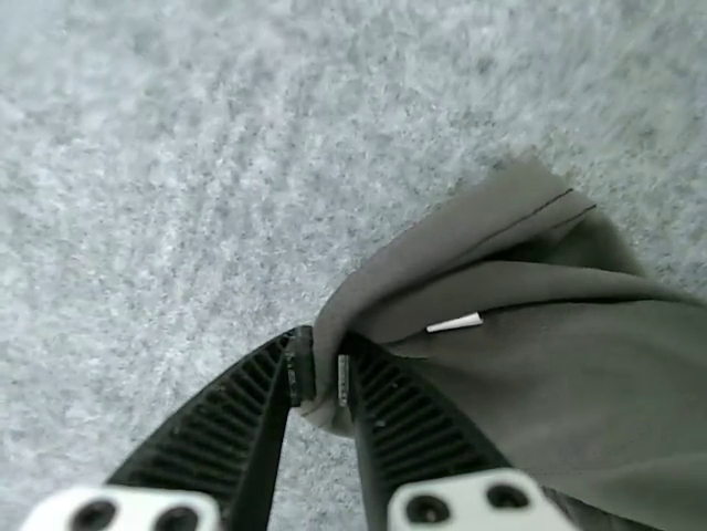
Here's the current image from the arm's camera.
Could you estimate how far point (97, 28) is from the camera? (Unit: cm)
Roughly 12.7 cm
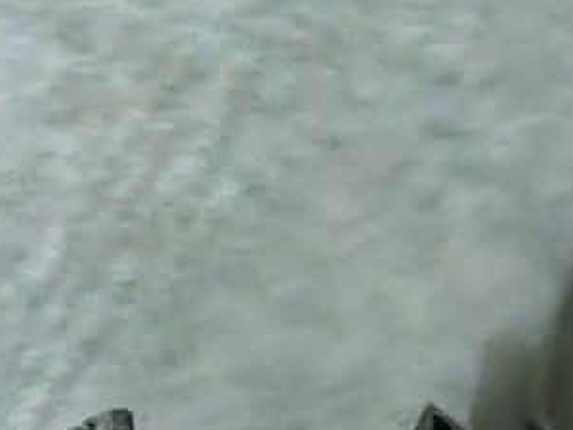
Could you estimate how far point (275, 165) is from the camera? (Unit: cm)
Roughly 19.6 cm
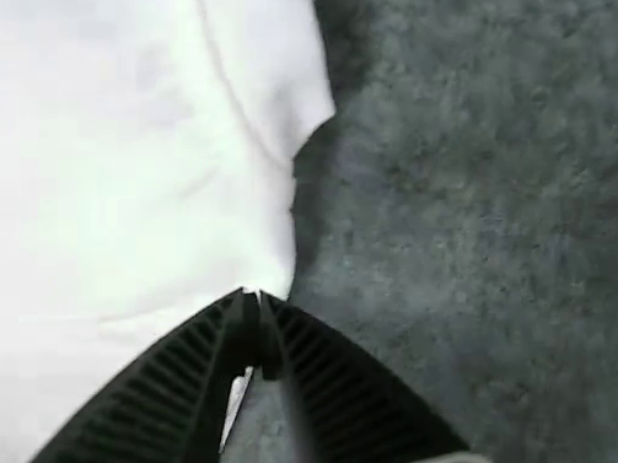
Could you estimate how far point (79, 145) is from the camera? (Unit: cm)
Roughly 13.4 cm
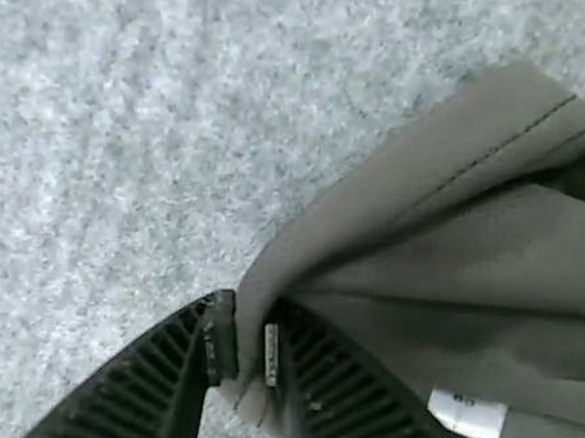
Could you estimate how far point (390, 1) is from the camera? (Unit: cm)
Roughly 12.4 cm
